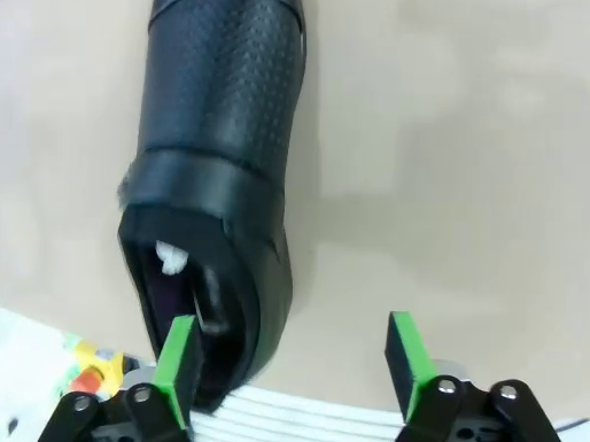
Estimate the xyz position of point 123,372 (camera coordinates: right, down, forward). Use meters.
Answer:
(-0.240, 0.214, 0.527)

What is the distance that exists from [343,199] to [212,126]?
3.86 inches

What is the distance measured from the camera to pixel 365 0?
7.32 inches

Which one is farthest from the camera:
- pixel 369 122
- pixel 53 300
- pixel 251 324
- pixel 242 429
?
pixel 242 429

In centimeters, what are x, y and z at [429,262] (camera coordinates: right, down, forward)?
(7.9, 2.5, 23.7)

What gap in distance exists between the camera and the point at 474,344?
0.25m

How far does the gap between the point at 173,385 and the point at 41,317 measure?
34.9cm

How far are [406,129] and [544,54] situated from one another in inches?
3.35

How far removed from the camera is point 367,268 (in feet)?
0.82

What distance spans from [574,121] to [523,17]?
0.06 m

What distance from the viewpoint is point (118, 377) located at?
513mm

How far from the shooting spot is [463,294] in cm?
24.0

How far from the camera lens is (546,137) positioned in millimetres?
190

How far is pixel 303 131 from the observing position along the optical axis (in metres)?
0.22

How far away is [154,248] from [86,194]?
5.40 inches

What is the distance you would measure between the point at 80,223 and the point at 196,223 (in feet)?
0.62

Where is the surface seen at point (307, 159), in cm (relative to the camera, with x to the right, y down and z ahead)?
(0.7, -3.4, 23.0)

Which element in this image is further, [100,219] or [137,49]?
[100,219]

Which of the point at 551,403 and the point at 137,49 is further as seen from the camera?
the point at 551,403

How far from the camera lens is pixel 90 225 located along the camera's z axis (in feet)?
0.96

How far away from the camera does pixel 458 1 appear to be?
17.5cm

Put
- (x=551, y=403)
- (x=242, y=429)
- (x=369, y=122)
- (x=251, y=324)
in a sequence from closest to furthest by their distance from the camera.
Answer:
1. (x=251, y=324)
2. (x=369, y=122)
3. (x=551, y=403)
4. (x=242, y=429)

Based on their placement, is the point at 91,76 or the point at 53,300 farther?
the point at 53,300
